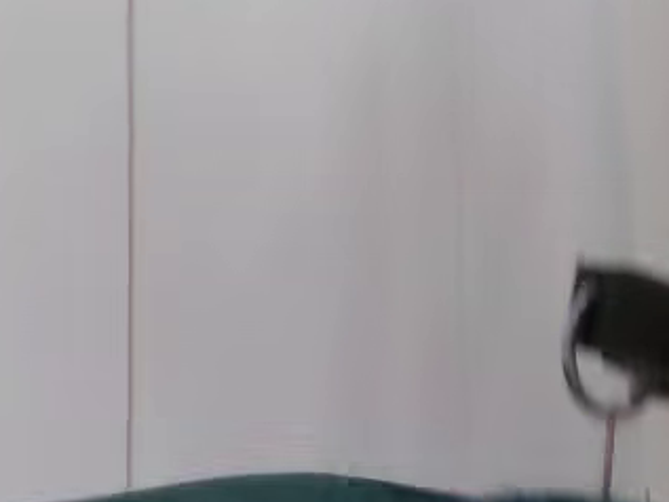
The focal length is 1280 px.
Of the spot at [425, 481] and the spot at [545, 146], the one with the larger depth is the spot at [545, 146].
Looking through the camera, the spot at [644, 146] is about 127 cm away.
In this image, the spot at [416, 300] is behind the spot at [252, 393] by roughly 15 cm.
The 3D distance between the spot at [456, 55] and the spot at [402, 309] comes to 21 cm.
In the real scene, the spot at [644, 146] and the spot at [425, 481] are separated by 55 cm, point to point.
